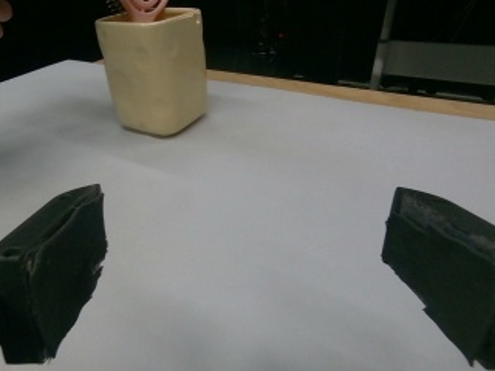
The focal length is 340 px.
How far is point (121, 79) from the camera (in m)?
0.327
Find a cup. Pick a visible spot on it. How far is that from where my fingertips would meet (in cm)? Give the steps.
Where the fingertips would meet: pixel (236, 204), depth ≈ 11.2 cm
Cup: pixel (155, 70), depth ≈ 30.3 cm
Forward = object depth − fingertip depth = 30.3 − 11.2 = 19.1 cm
Right of the fingertips ≈ -5.8 cm
Down from the fingertips ≈ -11.0 cm
Total distance = √(forward² + right² + down²) = √(19.1² + (-5.8)² + (-11.0)²) = 22.8 cm
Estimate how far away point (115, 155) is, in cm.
32.9
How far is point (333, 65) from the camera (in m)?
1.672
